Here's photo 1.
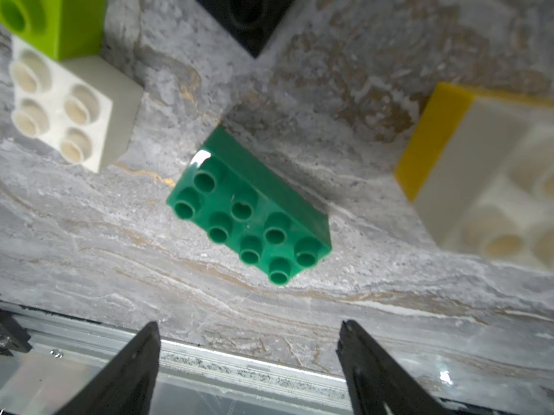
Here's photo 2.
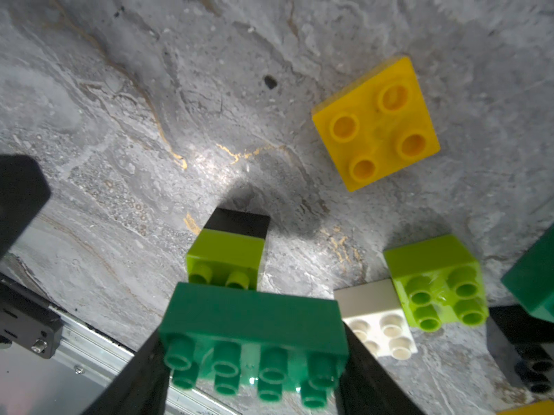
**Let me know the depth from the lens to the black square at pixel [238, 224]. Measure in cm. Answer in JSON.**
{"result_cm": 11.3}

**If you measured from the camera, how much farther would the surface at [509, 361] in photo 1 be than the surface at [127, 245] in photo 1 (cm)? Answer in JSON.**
{"result_cm": 2.4}

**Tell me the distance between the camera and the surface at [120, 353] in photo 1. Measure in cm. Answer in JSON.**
{"result_cm": 7.2}

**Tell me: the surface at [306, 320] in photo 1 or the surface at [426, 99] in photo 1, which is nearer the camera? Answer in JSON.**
{"result": "surface at [426, 99] in photo 1"}

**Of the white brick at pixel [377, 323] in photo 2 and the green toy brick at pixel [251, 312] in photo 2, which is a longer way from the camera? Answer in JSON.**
{"result": "white brick"}

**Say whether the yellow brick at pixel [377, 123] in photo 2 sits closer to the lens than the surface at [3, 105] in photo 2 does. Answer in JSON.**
{"result": true}

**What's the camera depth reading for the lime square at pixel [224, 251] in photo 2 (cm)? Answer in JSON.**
{"result_cm": 9.6}

